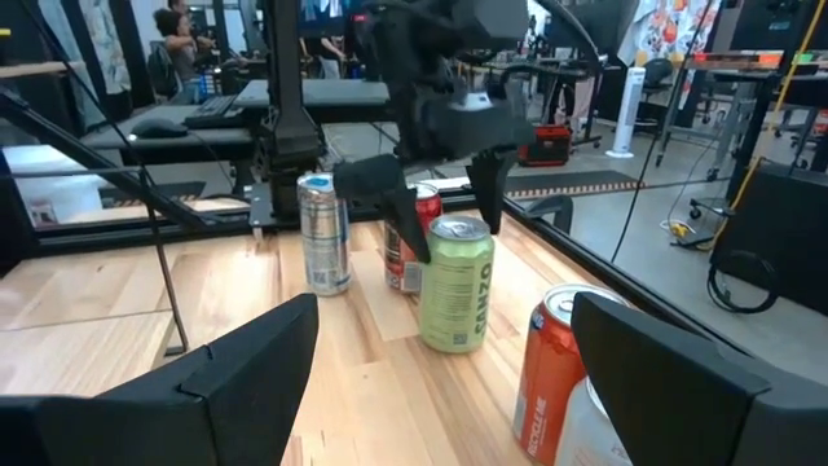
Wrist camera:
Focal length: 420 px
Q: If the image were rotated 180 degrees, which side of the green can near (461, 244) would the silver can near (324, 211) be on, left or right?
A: Right
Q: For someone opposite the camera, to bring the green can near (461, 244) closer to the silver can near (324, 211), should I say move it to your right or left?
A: Right
